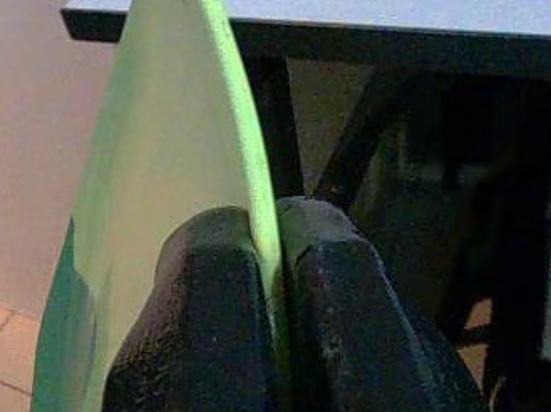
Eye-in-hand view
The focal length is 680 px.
distance between pixel (422, 15) and pixel (337, 19) (centimeters):
3
pixel (250, 22) range from camera (centimeters):
26
pixel (422, 15) depth beyond pixel (186, 309) (centimeters):
17
true distance pixel (186, 309) to pixel (250, 22) (centimeters):
21
pixel (337, 19) depth (centimeters):
25
